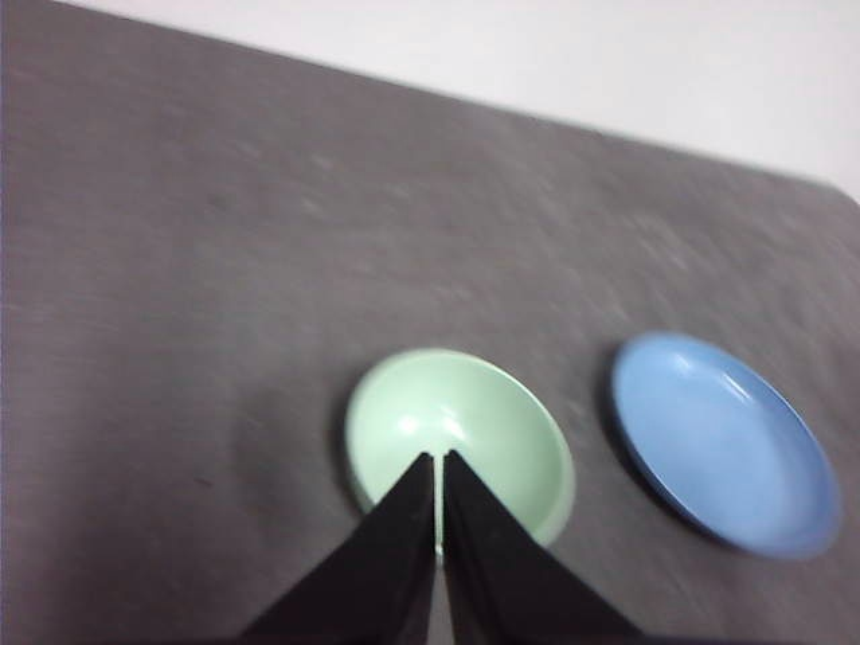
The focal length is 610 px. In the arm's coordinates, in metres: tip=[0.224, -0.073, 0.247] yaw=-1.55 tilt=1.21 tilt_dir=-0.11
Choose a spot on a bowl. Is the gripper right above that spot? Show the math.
Bowl: at (462, 429)
Going straight down, the gripper lands: below the picture
Gap right in the picture ~ 0.085 m
Gap up in the picture ~ 0.179 m
Picture right, in the arm's axes = (cos(yaw), sin(yaw)) = (cos(-1.55), sin(-1.55)) = (0.021, -1.000)
Picture up, in the arm's axes = (-sin(yaw), cos(yaw)) = (1.000, 0.021)
Move = gap right * picture right + gap up * picture up = 0.085 * (0.021, -1.000) + 0.179 * (1.000, 0.021) = (0.181, -0.081) m
Goal = tip + move = (0.224, -0.073) + (0.181, -0.081) = (0.405, -0.154) m
Length of the move = sqrt(0.181**2 + (-0.081)**2) = 0.198 m
Lined up (within 0.02 m)? 0.198 >= 0.02, so no
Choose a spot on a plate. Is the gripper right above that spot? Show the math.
Plate: at (719, 441)
Going straight down, the gripper lands: below the picture
Gap right in the picture ~ 0.317 m
Gap up in the picture ~ 0.234 m
Picture right, in the arm's axes = (cos(yaw), sin(yaw)) = (cos(-1.55), sin(-1.55)) = (0.021, -1.000)
Picture up, in the arm's axes = (-sin(yaw), cos(yaw)) = (1.000, 0.021)
Move = gap right * picture right + gap up * picture up = 0.317 * (0.021, -1.000) + 0.234 * (1.000, 0.021) = (0.241, -0.312) m
Goal = tip + move = (0.224, -0.073) + (0.241, -0.312) = (0.465, -0.385) m
Length of the move = sqrt(0.241**2 + (-0.312)**2) = 0.394 m
Lined up (within 0.02 m)? 0.394 >= 0.02, so no
